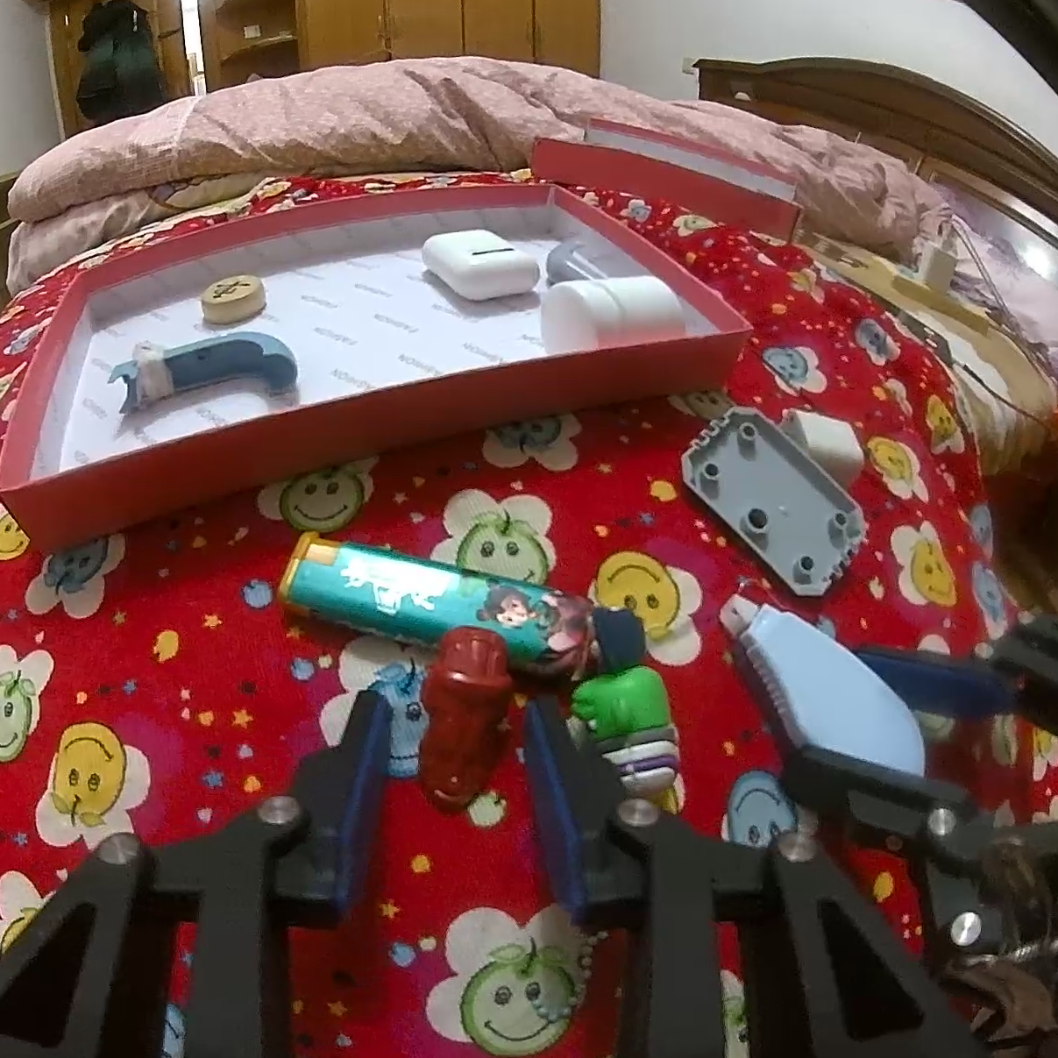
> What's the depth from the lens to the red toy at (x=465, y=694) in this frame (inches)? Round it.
4 inches from the camera.
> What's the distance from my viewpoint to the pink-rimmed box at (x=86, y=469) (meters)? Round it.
Depth: 0.12 meters.
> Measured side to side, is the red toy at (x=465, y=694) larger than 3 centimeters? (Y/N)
N
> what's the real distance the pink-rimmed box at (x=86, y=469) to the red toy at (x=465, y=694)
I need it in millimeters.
Just about 118 millimeters.
